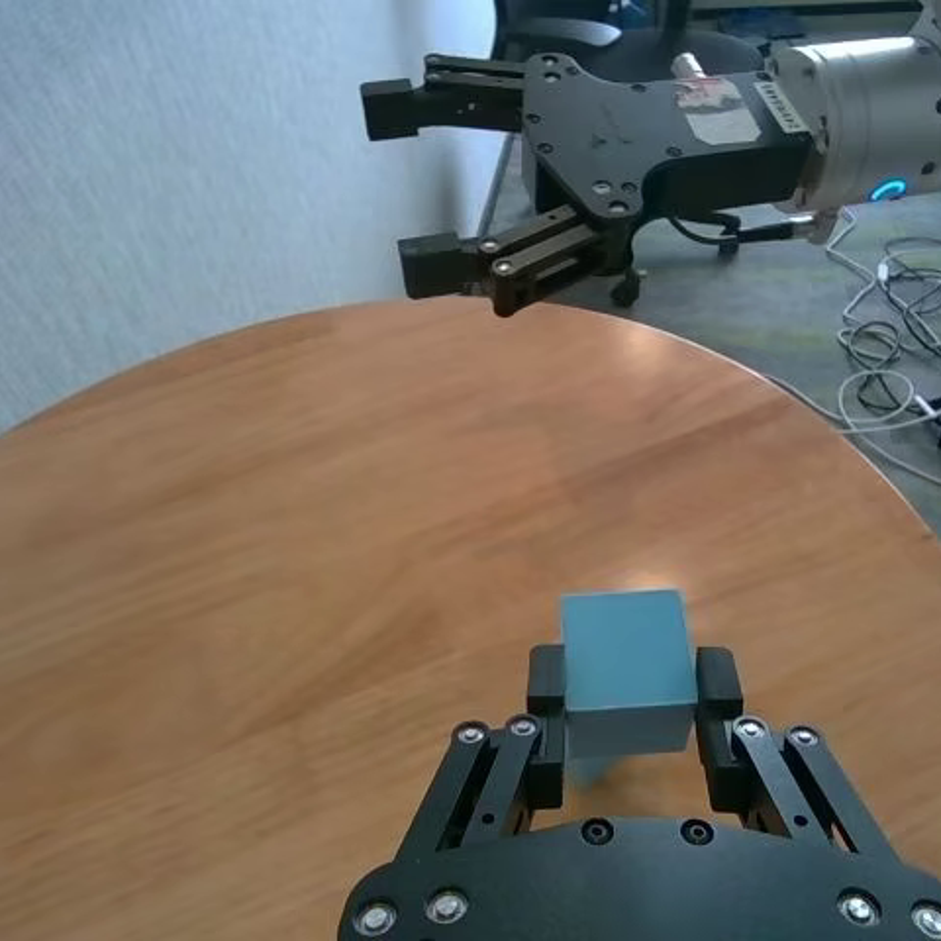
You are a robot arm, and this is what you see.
width across the blue block = 28 mm
the blue block distance from viewpoint = 177 mm
